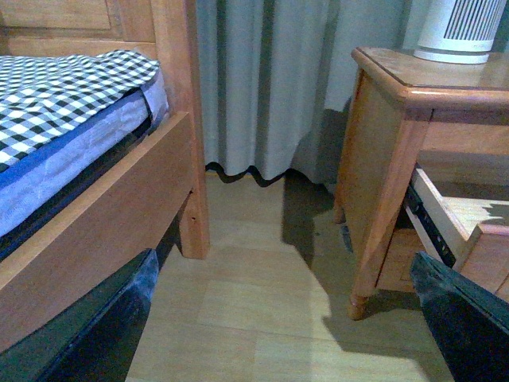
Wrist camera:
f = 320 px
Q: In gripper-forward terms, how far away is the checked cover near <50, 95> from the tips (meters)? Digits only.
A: 0.268
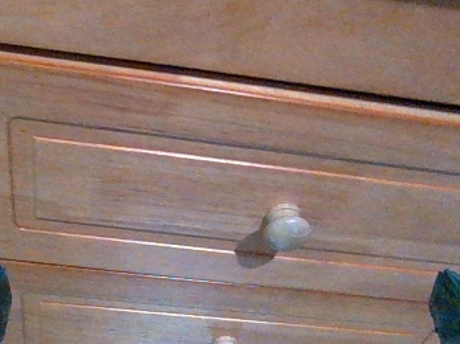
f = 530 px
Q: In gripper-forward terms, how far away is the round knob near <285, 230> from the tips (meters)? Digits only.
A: 0.147
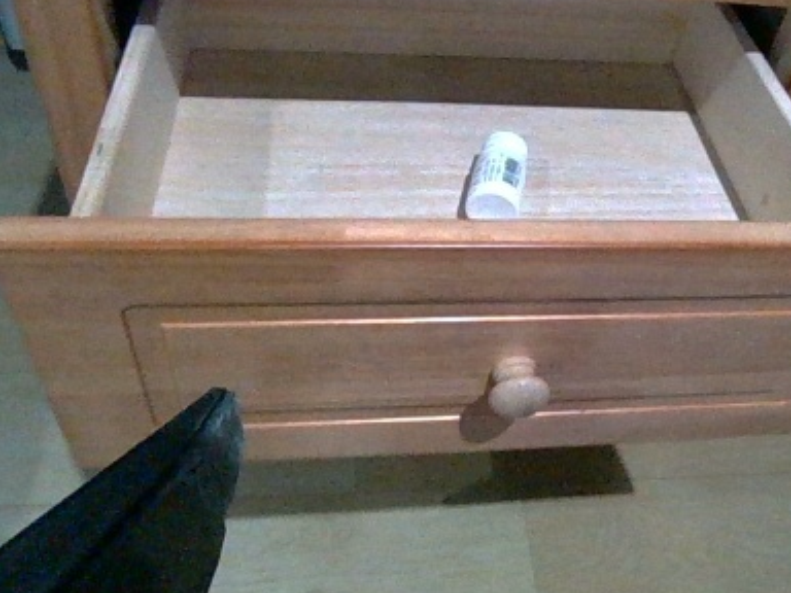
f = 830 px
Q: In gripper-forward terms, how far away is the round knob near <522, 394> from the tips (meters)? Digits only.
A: 0.178
